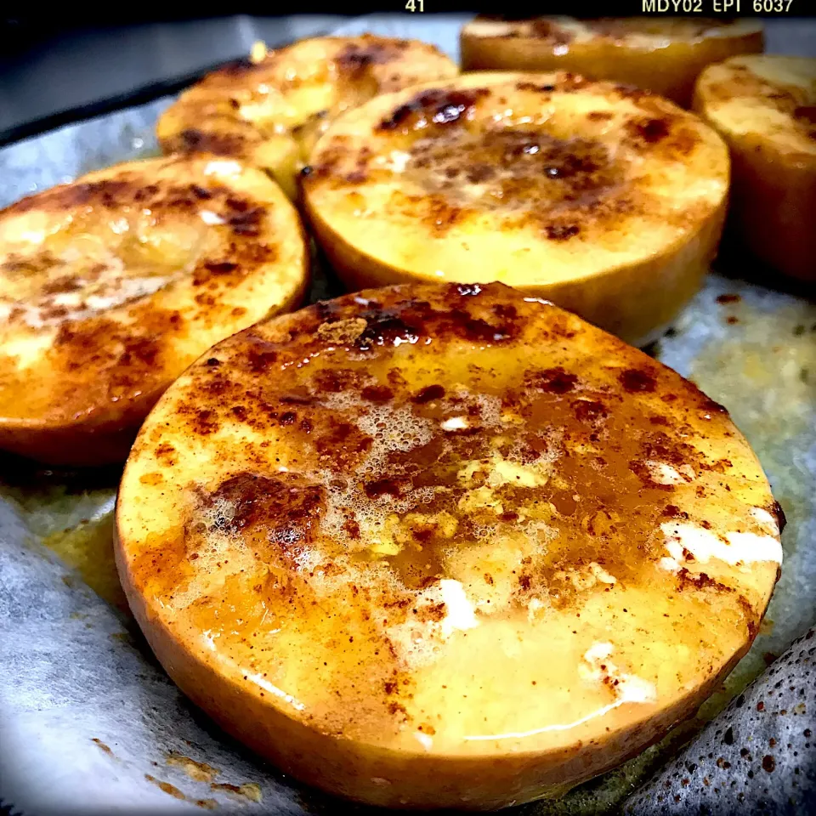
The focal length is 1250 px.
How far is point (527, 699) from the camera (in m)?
0.13
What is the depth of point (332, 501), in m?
0.15
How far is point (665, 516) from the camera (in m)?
0.15
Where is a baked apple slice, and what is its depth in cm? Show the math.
Location: (442, 544)
Edges: (121, 524), (779, 564)
Span in pixels = sqrt((779 - 121)**2 + (564 - 524)**2) = 659 px
Real span ~ 7.6 cm
Distance from the camera = focal length * real span / span in pixels = 1250 * 7.6 / 659 = 14.4 cm
